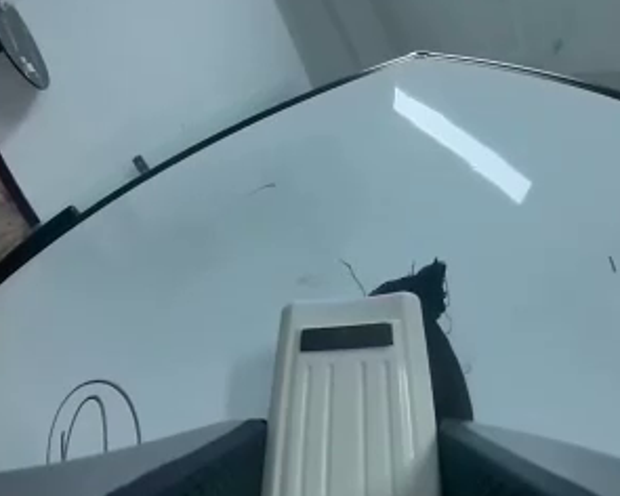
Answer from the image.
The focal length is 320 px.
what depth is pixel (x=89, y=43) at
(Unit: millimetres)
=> 1784 mm
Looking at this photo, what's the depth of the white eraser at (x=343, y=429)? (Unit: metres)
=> 0.085 m
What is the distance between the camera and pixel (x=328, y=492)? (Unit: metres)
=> 0.073 m
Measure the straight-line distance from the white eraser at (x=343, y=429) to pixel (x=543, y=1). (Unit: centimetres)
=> 234.2 cm
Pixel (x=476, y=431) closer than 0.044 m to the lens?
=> Nope
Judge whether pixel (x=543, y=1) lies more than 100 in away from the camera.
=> Nope
